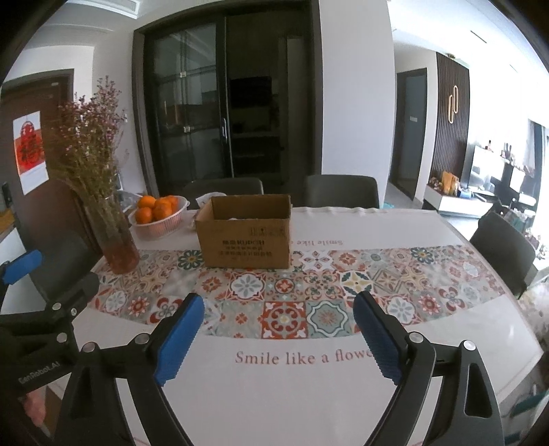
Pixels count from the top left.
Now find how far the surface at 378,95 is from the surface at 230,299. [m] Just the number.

1.695

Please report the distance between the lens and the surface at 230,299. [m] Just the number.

0.472

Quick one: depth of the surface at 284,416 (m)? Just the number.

0.250

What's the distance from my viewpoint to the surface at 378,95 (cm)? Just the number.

122.8

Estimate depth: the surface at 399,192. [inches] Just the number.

119.3

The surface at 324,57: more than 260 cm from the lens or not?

No.

